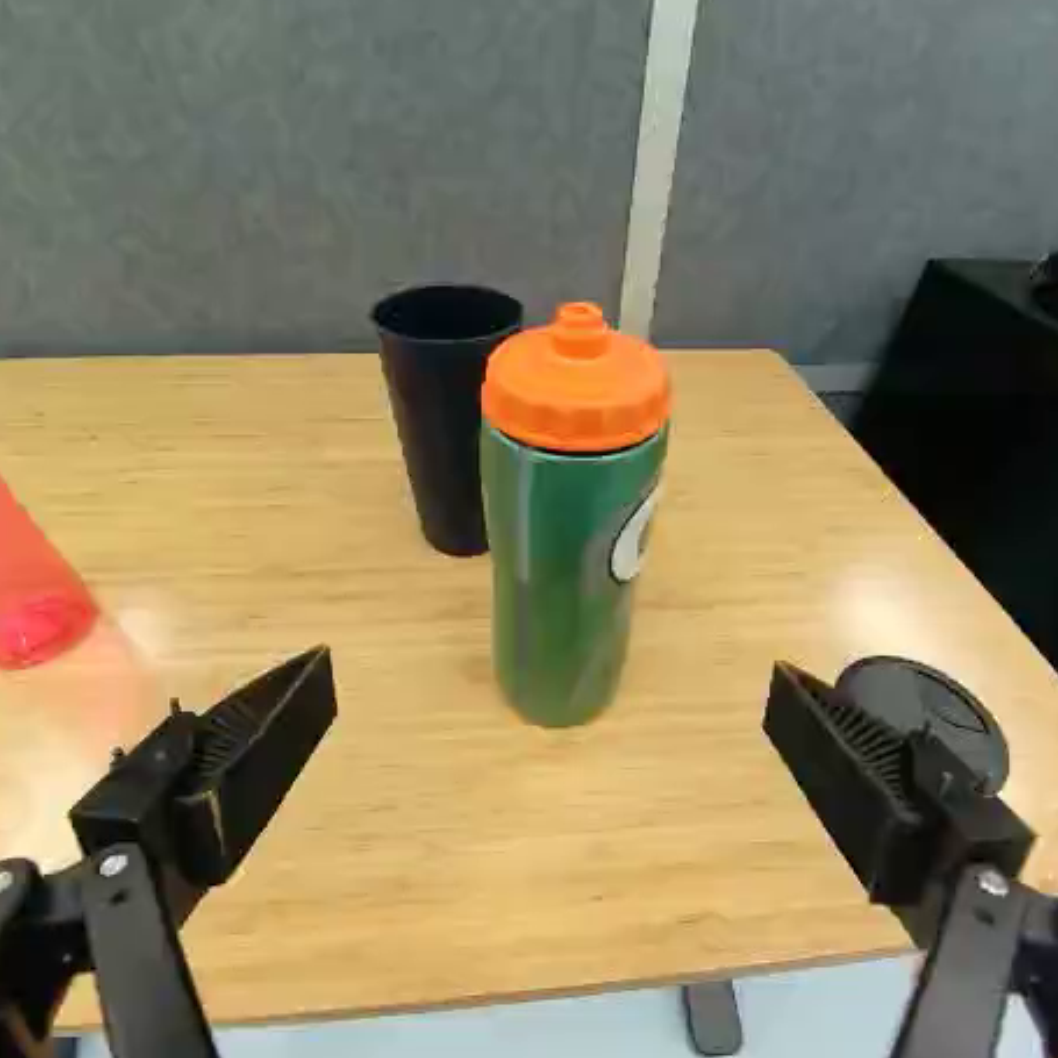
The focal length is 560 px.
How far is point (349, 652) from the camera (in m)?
0.338
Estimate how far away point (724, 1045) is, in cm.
69.8
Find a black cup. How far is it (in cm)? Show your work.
Pixel: (477, 317)
Edge pixels: (417, 509), (451, 286)
Size in the image = sqrt((451 - 417)**2 + (509 - 286)**2) = 226 px
True size ~ 14.2 cm
Depth = focal length * true size / size in the image = 560 * 14.2 / 226 = 35.2 cm
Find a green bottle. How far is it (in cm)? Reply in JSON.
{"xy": [570, 391], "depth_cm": 17.6}
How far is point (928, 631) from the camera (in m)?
0.365
